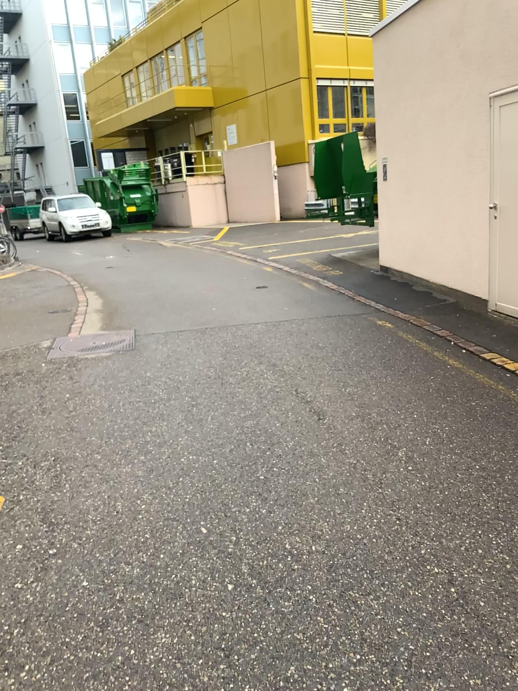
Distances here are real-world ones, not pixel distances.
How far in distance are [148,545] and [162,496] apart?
15.6 inches

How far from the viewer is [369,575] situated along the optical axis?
2.27 meters

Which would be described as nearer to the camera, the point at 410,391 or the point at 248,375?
the point at 410,391

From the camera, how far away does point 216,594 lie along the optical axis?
2213 mm

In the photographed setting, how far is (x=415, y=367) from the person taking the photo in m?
4.64

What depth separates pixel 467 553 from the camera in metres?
2.37

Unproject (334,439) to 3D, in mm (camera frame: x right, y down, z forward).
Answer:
(458, 610, 3445)

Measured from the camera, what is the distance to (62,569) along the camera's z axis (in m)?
2.41

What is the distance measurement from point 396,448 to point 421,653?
1485 millimetres

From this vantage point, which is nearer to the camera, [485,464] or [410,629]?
[410,629]

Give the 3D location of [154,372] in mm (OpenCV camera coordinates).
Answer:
(-861, 286, 4770)

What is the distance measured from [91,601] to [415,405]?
2.47 m

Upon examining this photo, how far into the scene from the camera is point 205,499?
287 cm

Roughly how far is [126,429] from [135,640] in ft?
5.99

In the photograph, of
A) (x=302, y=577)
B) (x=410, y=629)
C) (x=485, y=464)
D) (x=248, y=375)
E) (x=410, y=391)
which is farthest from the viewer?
(x=248, y=375)

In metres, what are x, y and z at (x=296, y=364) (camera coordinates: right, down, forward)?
(0.32, 0.22, 4.80)

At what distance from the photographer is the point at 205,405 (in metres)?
4.07

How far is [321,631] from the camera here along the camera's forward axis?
2012 millimetres

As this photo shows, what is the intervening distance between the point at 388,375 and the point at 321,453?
1.41 metres

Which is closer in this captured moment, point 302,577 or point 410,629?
point 410,629

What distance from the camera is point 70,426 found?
3832 mm

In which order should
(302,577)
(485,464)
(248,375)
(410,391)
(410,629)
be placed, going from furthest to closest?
(248,375)
(410,391)
(485,464)
(302,577)
(410,629)

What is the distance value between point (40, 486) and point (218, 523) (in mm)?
1072
